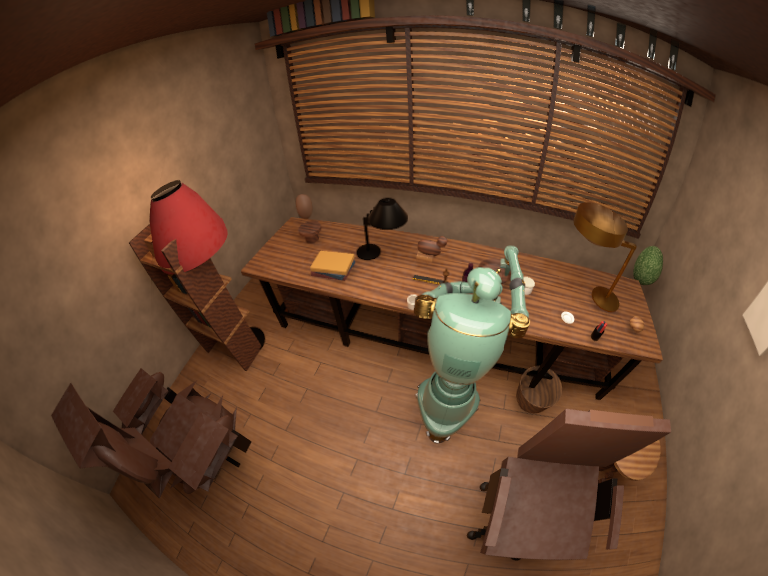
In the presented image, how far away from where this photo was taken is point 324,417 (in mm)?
2199

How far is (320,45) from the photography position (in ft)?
7.598

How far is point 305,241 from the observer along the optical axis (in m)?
2.533

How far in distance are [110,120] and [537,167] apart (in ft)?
12.065

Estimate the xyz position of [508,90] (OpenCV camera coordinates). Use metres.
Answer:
(1.151, -1.826, 2.153)

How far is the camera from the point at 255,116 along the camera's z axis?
2766 mm

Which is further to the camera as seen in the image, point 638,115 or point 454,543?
point 638,115

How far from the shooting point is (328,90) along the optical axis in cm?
251.9

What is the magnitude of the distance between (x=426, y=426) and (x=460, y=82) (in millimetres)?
2804

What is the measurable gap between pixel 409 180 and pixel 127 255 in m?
2.807

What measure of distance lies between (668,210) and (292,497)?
14.982ft

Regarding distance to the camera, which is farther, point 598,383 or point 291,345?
point 291,345

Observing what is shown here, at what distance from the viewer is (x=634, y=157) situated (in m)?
1.892

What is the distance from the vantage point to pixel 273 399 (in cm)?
231.5

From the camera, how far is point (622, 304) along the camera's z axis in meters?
1.797

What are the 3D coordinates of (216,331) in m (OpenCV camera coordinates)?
(-1.324, 0.344, 2.074)

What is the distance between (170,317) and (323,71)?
2951mm

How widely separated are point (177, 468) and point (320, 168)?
3220mm

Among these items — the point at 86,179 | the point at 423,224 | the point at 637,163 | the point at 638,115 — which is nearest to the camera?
the point at 86,179

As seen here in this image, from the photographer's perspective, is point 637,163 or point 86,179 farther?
point 637,163

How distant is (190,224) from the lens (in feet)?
5.260

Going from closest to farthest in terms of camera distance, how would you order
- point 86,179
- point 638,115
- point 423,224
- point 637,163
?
point 86,179, point 638,115, point 637,163, point 423,224

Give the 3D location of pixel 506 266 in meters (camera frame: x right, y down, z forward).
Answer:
(0.799, -0.140, 1.821)
